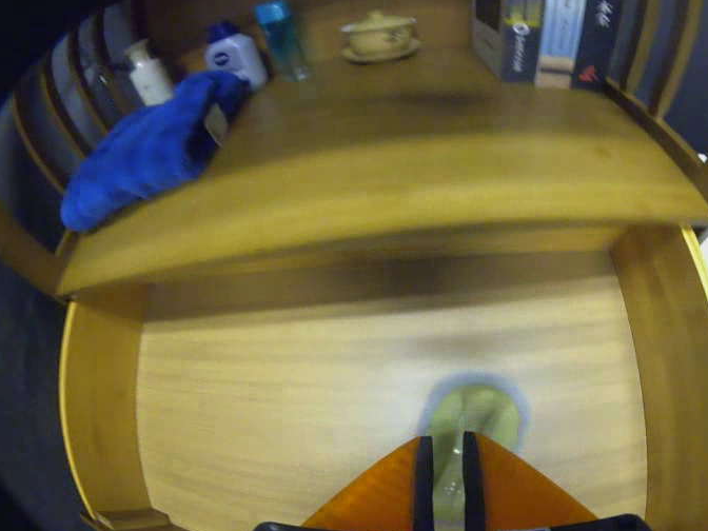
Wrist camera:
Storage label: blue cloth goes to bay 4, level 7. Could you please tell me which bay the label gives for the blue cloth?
The label gives bay 4 for the blue cloth.
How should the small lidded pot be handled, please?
Gently, keeping it level
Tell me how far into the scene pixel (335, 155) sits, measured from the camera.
220mm
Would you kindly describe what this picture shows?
An orange and black gripper reaches toward a green object in an open wooden drawer, below a surface holding a blue cloth, bottles, a lidded pot and some upright books or boxes.
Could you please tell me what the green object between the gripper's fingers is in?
The open wooden drawer
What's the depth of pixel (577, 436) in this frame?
166mm
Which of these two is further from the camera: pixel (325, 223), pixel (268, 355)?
Pixel (268, 355)
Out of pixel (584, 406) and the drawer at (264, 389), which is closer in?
Pixel (584, 406)
